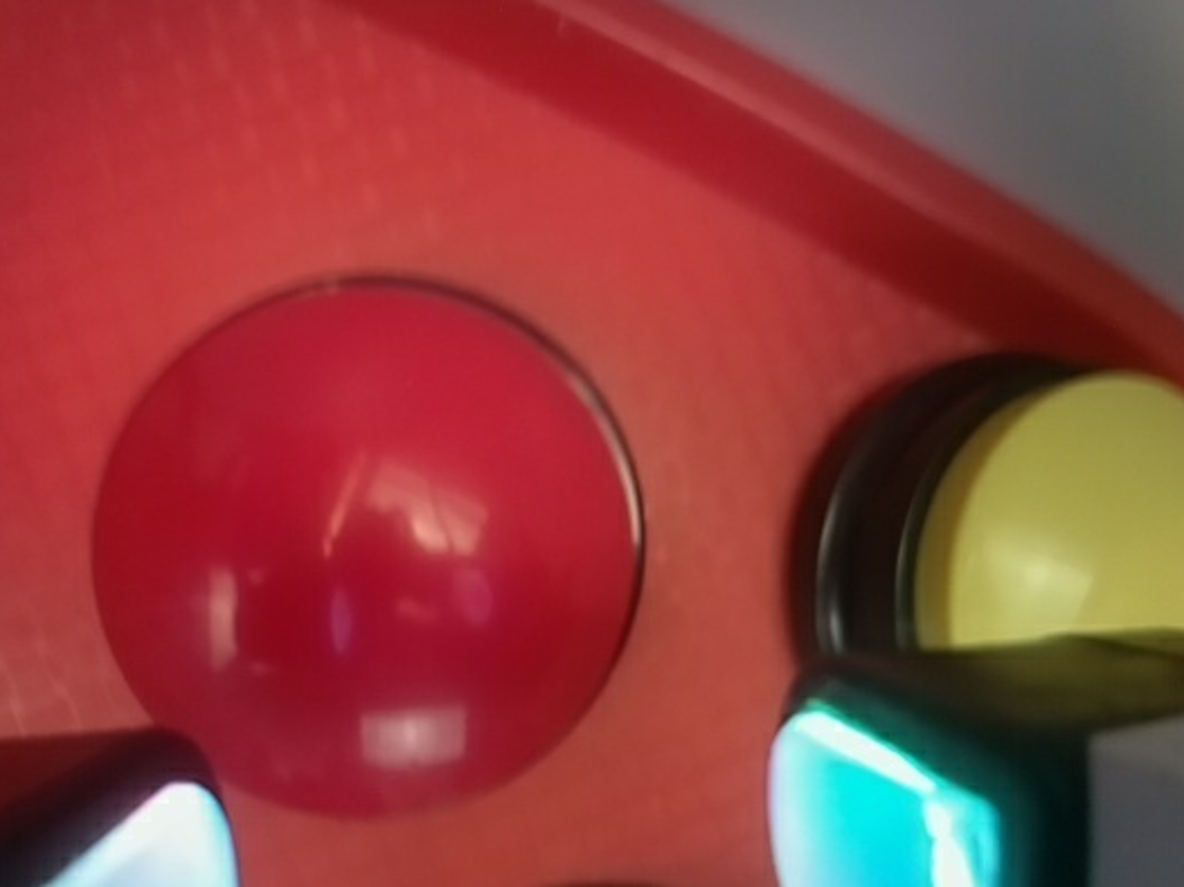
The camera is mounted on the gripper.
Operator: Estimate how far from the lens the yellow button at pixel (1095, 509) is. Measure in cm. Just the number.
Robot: 10.8
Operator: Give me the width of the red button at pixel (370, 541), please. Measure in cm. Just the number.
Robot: 7.4
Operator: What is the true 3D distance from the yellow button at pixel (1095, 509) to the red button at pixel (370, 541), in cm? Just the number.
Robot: 10.8
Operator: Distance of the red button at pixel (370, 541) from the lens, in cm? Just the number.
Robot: 9.5
